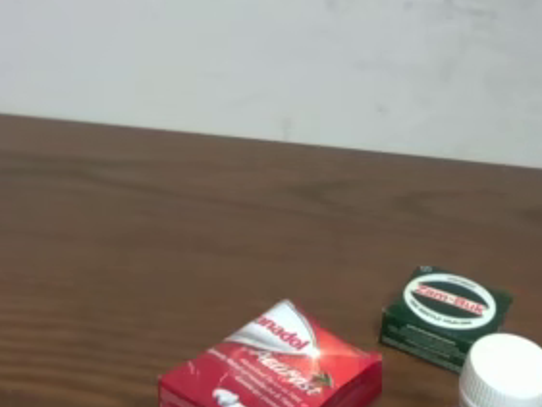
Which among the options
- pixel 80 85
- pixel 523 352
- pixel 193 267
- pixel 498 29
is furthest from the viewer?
pixel 80 85

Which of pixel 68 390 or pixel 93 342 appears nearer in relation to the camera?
pixel 68 390

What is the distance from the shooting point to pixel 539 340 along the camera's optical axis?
0.369m

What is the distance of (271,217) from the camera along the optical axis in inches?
19.83

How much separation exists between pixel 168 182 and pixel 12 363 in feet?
0.735

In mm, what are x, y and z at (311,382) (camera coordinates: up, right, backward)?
(-84, 19, -291)

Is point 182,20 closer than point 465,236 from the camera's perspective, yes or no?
No

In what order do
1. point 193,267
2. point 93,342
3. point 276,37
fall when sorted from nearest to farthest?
point 93,342, point 193,267, point 276,37

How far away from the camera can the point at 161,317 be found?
1.287 feet

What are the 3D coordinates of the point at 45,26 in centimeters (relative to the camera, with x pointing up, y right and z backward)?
(15.7, -19.7, -61.6)

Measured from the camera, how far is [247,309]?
1.306 feet

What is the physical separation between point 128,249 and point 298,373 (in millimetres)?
201

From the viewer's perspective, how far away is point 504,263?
44.9 centimetres

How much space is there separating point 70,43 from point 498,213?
1.362ft

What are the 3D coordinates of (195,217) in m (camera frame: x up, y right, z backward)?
(-0.011, -0.055, -0.501)

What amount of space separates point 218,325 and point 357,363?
0.108m

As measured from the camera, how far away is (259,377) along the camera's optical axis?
0.292 metres

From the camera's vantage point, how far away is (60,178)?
551 mm

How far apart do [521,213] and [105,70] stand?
15.87 inches

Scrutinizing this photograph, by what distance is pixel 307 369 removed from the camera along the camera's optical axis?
0.981 ft

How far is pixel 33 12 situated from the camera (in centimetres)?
61.3

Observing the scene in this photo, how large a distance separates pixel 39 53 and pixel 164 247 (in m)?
0.273

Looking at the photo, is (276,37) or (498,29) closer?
(498,29)
